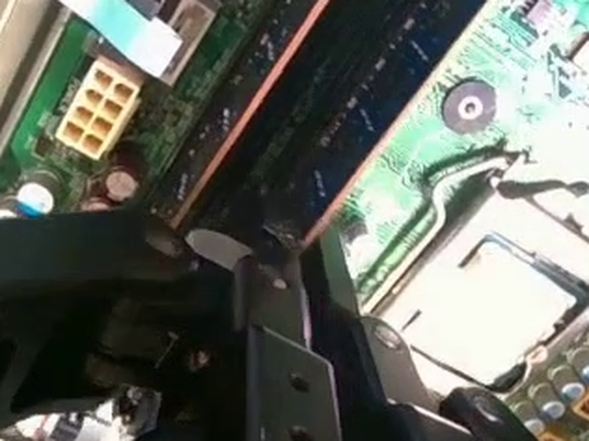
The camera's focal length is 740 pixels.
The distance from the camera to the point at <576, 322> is 18.7 cm.
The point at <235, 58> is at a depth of 15.2 cm.
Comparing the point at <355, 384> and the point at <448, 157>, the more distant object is the point at <448, 157>.
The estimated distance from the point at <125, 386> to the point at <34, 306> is 2.3 cm.
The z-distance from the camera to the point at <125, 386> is 10.4 cm.
